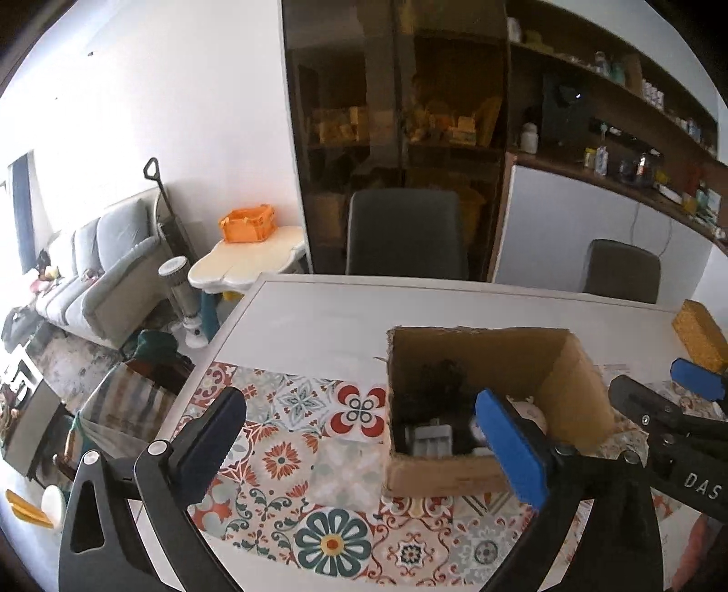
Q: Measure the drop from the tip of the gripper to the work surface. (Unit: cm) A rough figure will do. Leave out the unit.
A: 25
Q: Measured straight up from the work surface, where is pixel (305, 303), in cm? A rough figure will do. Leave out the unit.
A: 0
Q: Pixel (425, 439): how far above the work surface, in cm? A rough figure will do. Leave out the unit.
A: 4
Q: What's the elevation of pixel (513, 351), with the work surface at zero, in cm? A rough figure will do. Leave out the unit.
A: 12
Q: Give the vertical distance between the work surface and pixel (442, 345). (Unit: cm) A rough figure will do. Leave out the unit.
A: 13
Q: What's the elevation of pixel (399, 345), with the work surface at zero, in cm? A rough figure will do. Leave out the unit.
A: 13
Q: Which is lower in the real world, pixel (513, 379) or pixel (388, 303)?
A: pixel (388, 303)
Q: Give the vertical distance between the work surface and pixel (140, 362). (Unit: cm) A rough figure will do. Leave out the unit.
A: 5
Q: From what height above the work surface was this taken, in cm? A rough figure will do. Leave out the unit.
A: 36
